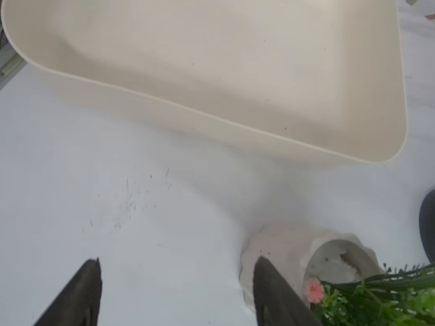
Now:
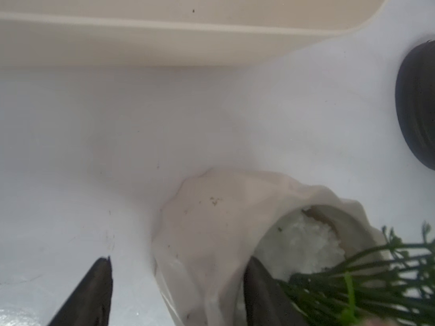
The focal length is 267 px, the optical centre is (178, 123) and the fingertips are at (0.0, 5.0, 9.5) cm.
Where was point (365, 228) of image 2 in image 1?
[375, 264]
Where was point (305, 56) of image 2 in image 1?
[353, 172]
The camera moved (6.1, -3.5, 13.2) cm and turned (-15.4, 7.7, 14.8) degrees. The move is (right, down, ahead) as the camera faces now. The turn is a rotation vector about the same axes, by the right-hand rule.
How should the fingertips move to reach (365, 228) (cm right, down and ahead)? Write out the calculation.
Same point in image 1: (375, 264)
Lens distortion: small, but non-square pixels can throw off triangulation
Depth by eye: about 10.7 cm
Right of the camera: about 7.5 cm
Down from the camera: about 3.9 cm
Offset = (right, down, depth) - fingertips = (7.5, 3.9, 10.7) - (0.0, 5.0, 9.5) = (7.5, -1.1, 1.2) cm
Is that point where the fingertips would close? no
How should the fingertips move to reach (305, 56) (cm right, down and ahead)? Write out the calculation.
Same point in image 1: (353, 172)
Lens distortion: small
With the camera's turn undone = (353, 172) rotated by (15.4, -7.7, -14.8) degrees = (304, 61)
Disparity in y = 61 - 56 = 5 px, too small to triangulate
Depth by eye: about 20.3 cm
Right of the camera: about 9.7 cm
Down from the camera: about -4.8 cm
Offset = (right, down, depth) - fingertips = (9.7, -4.8, 20.3) - (0.0, 5.0, 9.5) = (9.7, -9.8, 10.8) cm
Is that point where the fingertips would close? no
